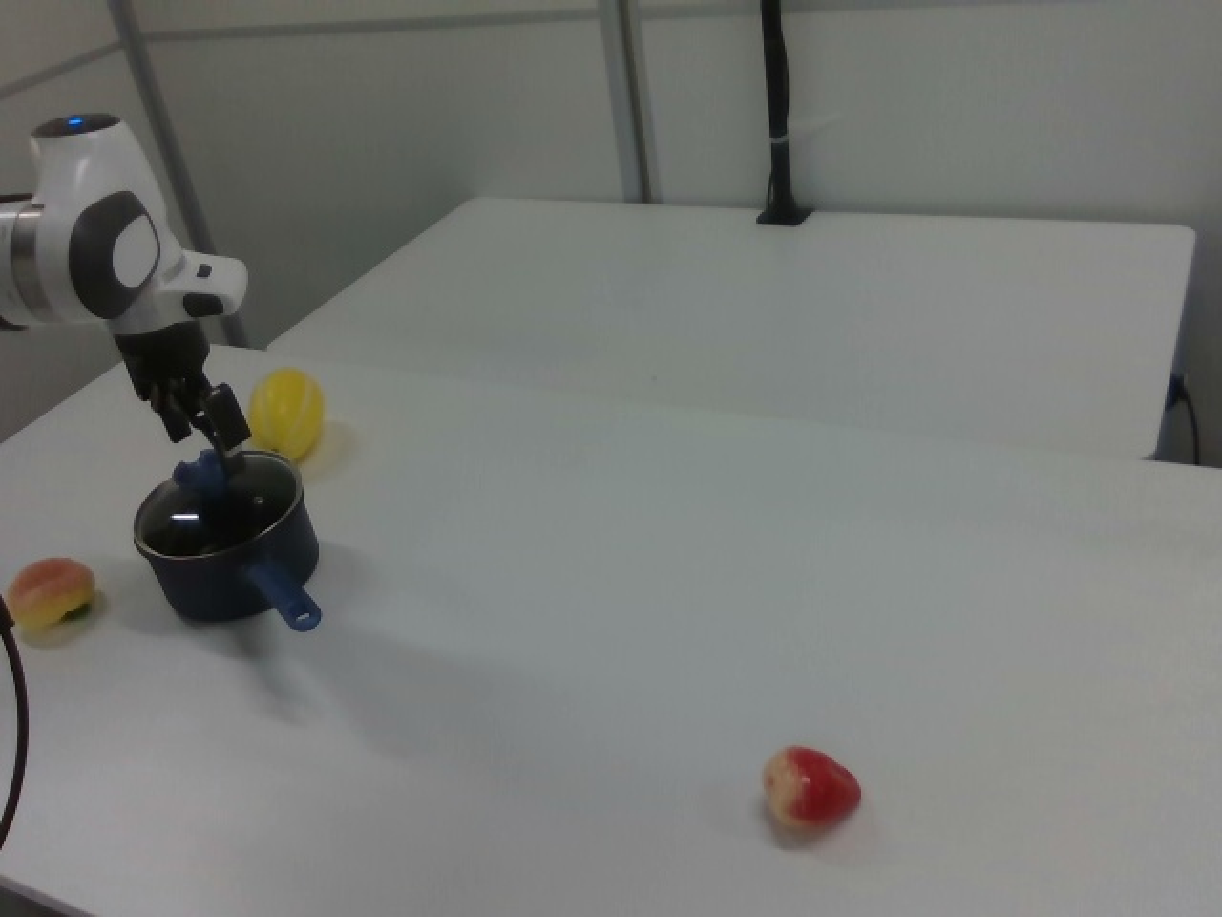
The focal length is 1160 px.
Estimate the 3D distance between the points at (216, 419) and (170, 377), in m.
0.055
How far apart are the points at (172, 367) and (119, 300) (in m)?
0.147
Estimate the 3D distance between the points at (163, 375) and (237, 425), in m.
0.079
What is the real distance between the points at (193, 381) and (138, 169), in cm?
20.3
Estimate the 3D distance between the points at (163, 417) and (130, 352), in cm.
12.7
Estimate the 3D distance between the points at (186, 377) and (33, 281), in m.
0.201
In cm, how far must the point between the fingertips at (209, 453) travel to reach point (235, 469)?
5.6
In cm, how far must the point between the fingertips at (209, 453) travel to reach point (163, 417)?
5.7
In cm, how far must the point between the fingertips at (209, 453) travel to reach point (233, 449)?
6.0
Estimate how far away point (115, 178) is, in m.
0.924
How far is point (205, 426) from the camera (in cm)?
108.7
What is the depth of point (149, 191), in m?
0.965
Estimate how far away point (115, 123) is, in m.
0.934
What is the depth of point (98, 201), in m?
0.899
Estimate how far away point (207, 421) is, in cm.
108.9
